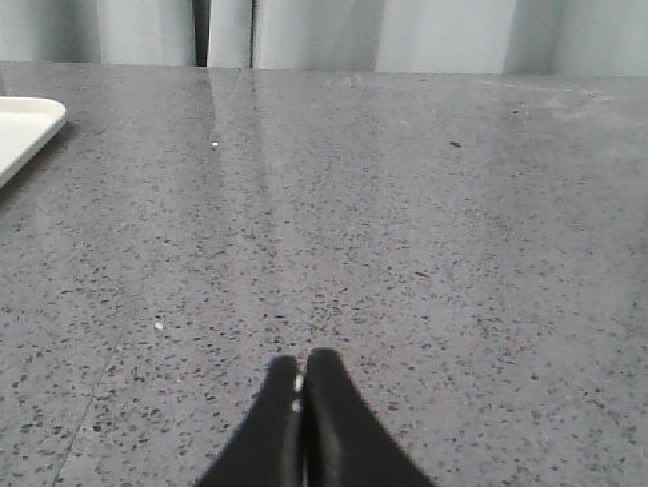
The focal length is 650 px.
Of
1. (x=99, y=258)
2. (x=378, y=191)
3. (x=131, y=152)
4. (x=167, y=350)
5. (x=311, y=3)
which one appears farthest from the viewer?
(x=311, y=3)

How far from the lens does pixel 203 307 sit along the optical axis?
0.876 feet

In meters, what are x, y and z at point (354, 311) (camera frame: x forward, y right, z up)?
(0.269, 0.012, -0.028)

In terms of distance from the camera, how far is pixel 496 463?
0.668 feet

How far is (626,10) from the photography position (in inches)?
23.44

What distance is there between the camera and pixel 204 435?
0.681 ft

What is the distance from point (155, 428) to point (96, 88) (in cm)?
39.5

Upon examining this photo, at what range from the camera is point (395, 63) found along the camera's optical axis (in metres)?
0.629

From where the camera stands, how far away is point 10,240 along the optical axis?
0.308m

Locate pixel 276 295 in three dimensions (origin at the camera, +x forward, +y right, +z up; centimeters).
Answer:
(27.7, -2.0, -2.2)

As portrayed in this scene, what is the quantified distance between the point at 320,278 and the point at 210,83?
316 millimetres

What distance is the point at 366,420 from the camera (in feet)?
0.291

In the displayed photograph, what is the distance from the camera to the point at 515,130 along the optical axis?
474 mm

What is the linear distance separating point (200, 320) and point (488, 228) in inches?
6.23

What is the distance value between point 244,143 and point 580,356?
0.849 feet

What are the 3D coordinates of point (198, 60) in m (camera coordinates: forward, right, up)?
(0.622, -0.121, 0.175)

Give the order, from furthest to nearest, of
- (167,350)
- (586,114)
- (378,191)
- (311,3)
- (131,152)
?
(311,3) > (586,114) > (131,152) > (378,191) > (167,350)

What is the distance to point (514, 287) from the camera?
290 mm

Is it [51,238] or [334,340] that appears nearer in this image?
[334,340]

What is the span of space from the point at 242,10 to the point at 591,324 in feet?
1.432

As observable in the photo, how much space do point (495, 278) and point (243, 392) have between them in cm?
13.1

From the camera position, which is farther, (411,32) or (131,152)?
(411,32)

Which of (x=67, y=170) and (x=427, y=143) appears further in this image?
(x=427, y=143)
